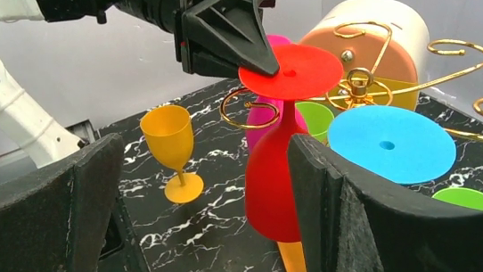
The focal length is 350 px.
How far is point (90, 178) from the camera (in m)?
0.11
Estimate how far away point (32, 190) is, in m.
0.08
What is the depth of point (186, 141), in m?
0.57
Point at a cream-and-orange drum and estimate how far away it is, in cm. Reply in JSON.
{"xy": [400, 70], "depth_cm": 55.8}
